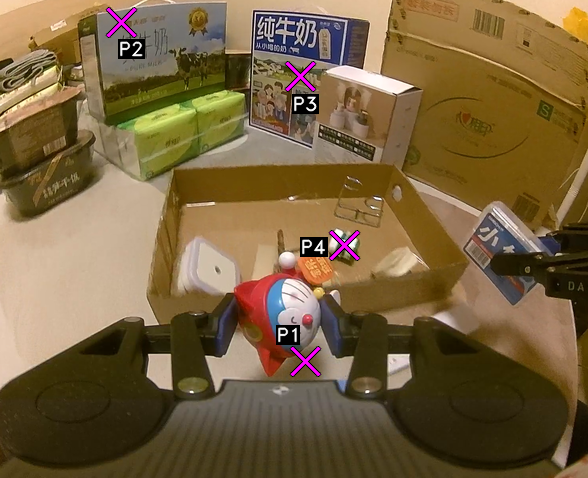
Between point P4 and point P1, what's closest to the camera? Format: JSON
{"answer": "point P1"}
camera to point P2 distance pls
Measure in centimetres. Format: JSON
{"answer_cm": 31.0}
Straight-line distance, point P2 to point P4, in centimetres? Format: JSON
{"answer_cm": 47.7}
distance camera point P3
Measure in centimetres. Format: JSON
{"answer_cm": 51.6}
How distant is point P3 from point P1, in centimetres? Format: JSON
{"answer_cm": 50.0}
